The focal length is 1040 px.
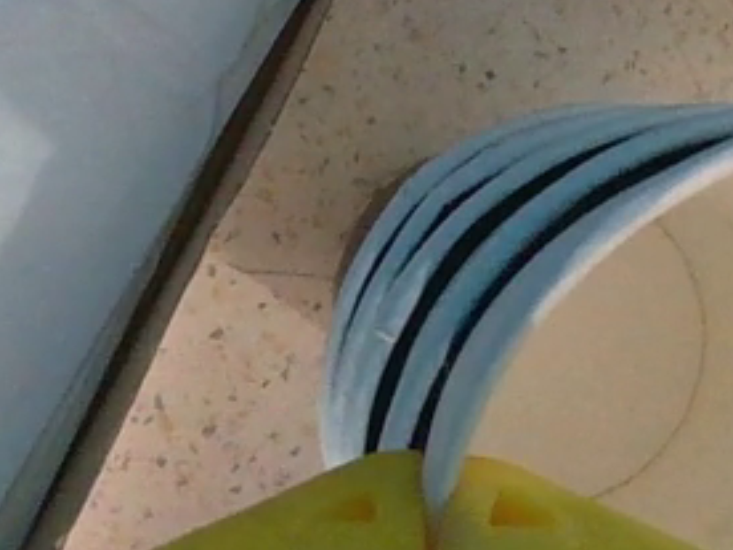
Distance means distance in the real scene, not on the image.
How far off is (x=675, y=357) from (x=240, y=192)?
4.60 inches

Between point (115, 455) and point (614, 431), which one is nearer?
point (614, 431)

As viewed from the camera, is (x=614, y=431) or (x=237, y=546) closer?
(x=237, y=546)

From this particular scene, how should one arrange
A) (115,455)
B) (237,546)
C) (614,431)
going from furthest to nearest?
(115,455) > (614,431) > (237,546)

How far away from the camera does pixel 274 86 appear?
0.789ft

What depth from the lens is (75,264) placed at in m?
0.24

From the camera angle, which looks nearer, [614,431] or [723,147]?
[723,147]

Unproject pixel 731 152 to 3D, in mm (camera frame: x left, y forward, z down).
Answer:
(-30, 82, -10)

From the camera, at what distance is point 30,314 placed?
0.24 metres

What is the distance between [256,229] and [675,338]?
113mm

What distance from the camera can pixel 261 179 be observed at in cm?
25.6

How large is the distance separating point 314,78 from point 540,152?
14.9 centimetres

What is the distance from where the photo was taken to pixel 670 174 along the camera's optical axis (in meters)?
0.08

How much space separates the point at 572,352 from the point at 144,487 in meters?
0.12

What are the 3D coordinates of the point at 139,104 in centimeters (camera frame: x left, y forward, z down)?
(5.2, 23.8, -3.9)

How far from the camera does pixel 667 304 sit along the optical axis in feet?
0.60

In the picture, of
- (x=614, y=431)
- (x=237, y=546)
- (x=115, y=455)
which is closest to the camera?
(x=237, y=546)

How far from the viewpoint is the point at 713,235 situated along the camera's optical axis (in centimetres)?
17.0

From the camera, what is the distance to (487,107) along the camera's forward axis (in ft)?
0.86

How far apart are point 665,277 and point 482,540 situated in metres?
0.12

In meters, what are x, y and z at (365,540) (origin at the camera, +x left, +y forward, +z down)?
(0.000, 0.077, 0.019)

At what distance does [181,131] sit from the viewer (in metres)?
0.24

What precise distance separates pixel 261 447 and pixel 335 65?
97 millimetres
